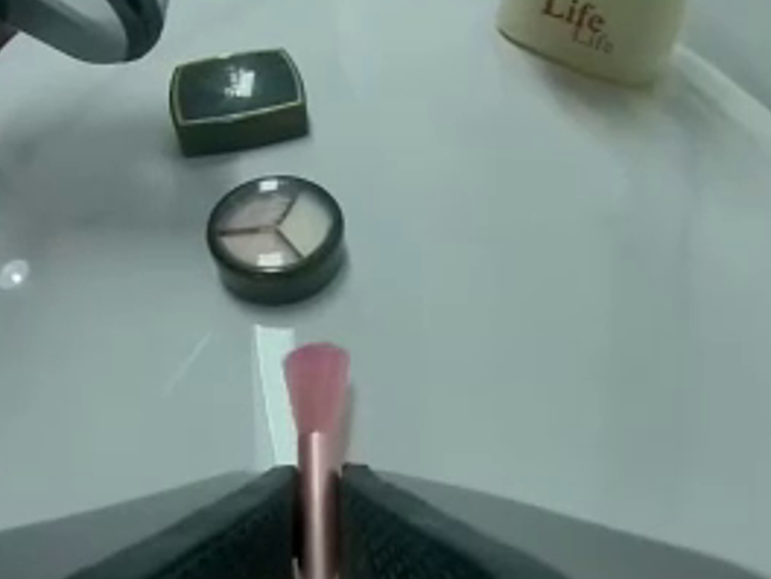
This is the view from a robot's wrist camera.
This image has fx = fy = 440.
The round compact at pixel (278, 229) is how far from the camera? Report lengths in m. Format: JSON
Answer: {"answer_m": 0.153}
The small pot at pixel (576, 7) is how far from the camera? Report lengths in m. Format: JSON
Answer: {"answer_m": 0.227}
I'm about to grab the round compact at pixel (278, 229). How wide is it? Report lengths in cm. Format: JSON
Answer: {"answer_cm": 4.6}
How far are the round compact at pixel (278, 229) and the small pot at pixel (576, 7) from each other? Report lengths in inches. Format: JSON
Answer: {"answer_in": 9.1}
